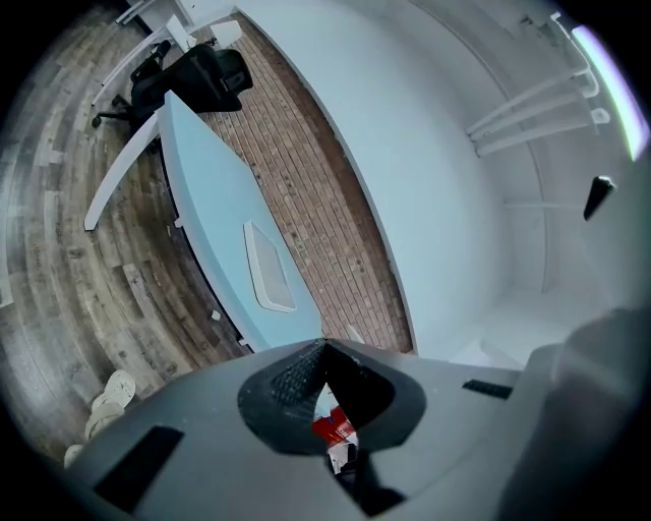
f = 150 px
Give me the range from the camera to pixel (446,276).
Looks like 1.15 metres.

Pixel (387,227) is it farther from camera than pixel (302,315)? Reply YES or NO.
YES

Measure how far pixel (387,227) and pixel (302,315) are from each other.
Around 0.81 metres.

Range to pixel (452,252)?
About 1.12 metres from the camera.

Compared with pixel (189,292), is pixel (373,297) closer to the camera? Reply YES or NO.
NO

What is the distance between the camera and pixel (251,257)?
Roughly 0.44 metres from the viewpoint.

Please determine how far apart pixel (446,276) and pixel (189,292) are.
That's roughly 2.08 metres.

